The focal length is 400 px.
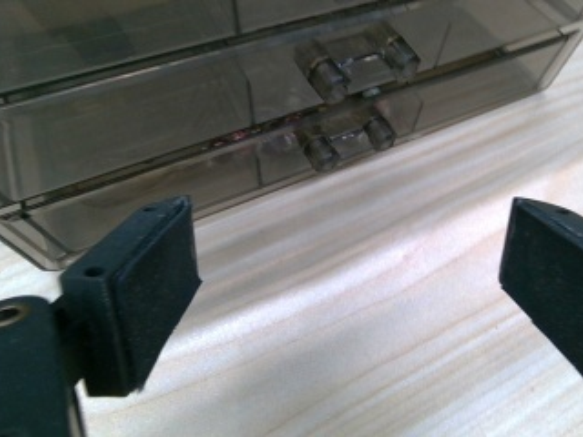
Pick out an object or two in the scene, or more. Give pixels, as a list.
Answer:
- smoky transparent drawer box (212, 119)

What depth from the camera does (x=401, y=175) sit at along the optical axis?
167 mm

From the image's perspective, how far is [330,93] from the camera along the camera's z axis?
0.376 feet

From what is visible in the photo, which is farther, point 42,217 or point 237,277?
point 237,277

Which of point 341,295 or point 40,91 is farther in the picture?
point 341,295

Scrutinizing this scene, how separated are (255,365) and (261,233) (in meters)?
0.048

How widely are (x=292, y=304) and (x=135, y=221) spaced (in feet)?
0.229

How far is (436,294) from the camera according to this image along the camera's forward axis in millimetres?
141

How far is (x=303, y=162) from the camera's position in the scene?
6.15 inches

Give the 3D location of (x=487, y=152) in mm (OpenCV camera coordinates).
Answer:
(89, -30, 173)

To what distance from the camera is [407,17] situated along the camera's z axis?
0.383 feet

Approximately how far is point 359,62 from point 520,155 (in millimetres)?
100

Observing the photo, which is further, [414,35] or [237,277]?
[237,277]

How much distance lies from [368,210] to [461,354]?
6.3 centimetres

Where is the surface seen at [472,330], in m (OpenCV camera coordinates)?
(0.064, 0.040, 0.134)

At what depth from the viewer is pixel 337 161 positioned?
5.79 inches

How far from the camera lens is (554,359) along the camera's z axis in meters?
0.129

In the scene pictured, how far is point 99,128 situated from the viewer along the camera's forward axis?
106 mm
